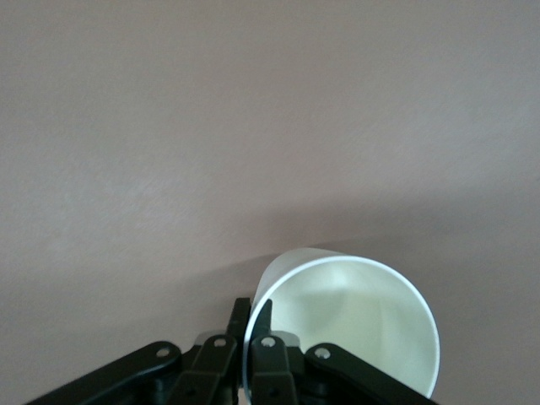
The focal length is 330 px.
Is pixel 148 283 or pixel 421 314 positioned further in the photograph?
pixel 148 283

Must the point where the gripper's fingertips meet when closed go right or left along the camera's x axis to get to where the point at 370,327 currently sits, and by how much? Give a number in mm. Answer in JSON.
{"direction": "right", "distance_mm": 66}

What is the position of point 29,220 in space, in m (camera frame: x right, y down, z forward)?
(-0.162, 0.010, 0.216)

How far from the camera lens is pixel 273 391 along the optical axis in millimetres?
89

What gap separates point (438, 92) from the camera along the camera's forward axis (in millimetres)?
231

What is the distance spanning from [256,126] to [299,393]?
0.166 m

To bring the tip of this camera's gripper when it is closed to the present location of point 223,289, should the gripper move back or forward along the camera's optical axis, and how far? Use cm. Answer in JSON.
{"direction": "forward", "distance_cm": 5.8}

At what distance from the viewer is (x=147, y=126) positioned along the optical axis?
22.0 centimetres

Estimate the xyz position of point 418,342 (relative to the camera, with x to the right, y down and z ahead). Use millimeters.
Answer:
(67, 63, 150)

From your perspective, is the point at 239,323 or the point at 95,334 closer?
the point at 239,323

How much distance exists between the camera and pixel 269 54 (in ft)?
0.738

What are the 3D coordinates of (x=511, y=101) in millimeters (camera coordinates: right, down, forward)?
(172, -75, 234)

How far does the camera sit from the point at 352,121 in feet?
0.747

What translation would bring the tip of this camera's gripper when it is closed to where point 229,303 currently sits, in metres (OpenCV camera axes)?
(-0.019, 0.004, 0.058)

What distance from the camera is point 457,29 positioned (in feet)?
0.762

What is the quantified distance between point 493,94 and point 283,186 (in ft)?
0.544

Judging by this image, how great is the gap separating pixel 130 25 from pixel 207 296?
0.191 metres

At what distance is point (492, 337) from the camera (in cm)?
23.1

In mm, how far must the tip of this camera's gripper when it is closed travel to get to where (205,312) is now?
67

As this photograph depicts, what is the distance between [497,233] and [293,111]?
0.556 feet

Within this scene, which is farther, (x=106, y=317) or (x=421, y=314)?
(x=106, y=317)

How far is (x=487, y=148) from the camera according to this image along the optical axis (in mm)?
232

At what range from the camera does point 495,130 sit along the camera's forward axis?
233 millimetres

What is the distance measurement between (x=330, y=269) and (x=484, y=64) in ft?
0.609

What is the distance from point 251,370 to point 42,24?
253 millimetres
